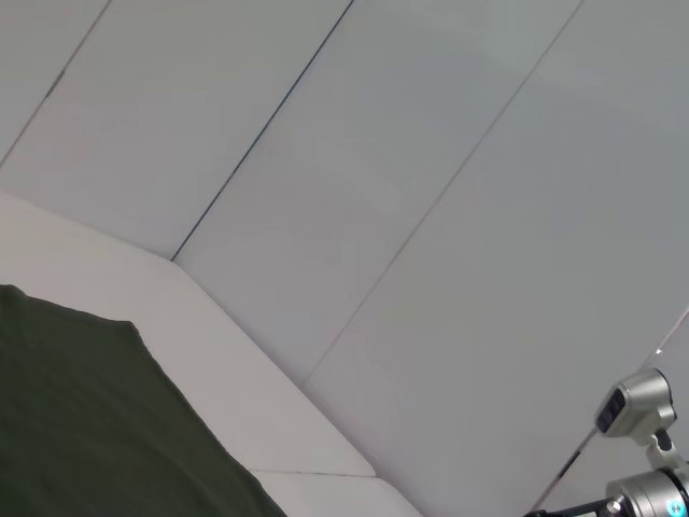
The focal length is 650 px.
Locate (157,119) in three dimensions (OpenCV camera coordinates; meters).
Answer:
(-0.286, -0.229, 1.051)

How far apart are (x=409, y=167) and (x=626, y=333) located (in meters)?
0.408

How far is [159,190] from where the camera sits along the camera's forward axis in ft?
3.700

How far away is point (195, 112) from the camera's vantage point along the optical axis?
3.584 ft

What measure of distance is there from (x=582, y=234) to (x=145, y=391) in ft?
1.944

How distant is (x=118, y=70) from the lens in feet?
3.160

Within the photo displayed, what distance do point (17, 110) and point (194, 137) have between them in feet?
0.960

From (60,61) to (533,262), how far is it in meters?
0.702

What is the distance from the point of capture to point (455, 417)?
2.989 ft

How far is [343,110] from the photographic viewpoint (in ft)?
3.728

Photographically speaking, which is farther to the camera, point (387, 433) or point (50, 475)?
point (387, 433)

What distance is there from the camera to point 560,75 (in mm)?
960

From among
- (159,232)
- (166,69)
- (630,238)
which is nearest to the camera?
(630,238)

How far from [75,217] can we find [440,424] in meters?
0.641

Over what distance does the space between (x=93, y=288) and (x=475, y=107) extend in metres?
0.616

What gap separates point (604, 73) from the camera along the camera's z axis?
0.928 meters

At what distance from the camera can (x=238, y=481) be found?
0.623m

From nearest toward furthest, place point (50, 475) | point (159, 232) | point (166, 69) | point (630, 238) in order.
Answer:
point (50, 475) < point (630, 238) < point (166, 69) < point (159, 232)

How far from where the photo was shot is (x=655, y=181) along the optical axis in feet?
2.818

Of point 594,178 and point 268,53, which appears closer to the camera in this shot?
point 594,178

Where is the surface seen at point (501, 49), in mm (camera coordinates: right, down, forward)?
(252, -330, 1019)

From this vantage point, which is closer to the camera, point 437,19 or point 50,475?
point 50,475

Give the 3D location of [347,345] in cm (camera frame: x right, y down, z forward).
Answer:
(1.6, 12.9, 102.7)
